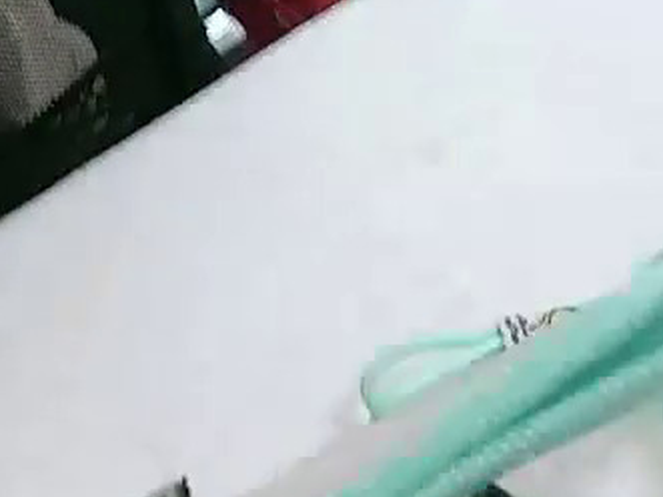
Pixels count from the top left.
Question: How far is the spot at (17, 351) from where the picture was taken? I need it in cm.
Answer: About 36.1 cm.

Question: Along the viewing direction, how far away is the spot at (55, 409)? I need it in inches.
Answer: About 13.0 in.

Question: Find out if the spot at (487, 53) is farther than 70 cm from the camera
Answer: No.

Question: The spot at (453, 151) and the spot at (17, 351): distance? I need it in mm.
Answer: About 192 mm.

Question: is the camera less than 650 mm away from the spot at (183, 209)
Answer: Yes.

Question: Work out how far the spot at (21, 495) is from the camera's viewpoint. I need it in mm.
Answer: About 307 mm.

